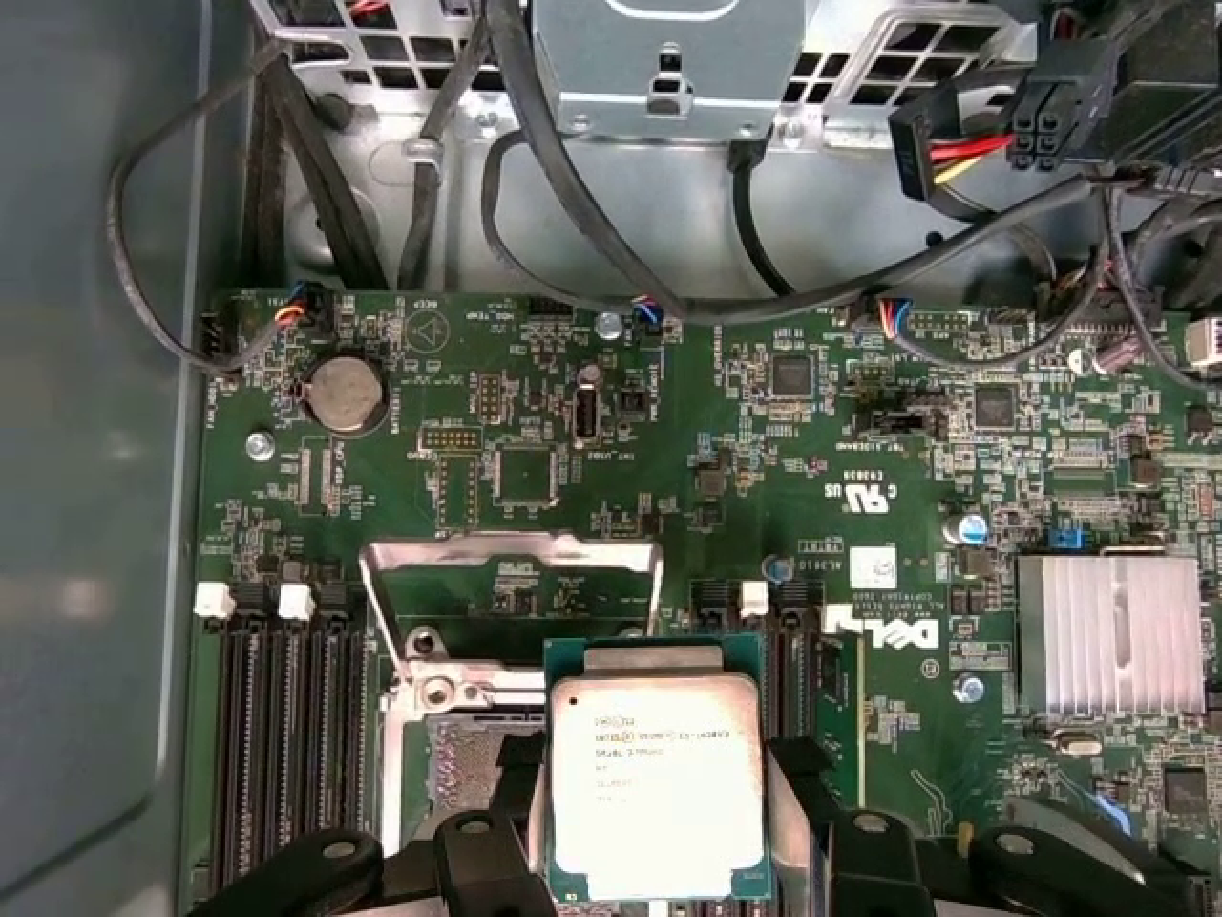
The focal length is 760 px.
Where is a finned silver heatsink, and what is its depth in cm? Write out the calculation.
Pixel: (1110, 625)
Opposite edges: (1109, 557), (1112, 713)
Apparent size = √((1112 − 1109)² + (713 − 557)²) = 156 px
Physical size ≈ 4.1 cm
Depth = focal length × physical size / apparent size = 760 × 4.1 / 156 = 20.0 cm
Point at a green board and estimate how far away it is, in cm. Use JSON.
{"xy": [728, 457], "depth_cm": 21.0}
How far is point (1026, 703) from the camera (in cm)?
20.5
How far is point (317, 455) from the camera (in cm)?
20.6
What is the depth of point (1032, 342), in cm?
21.7
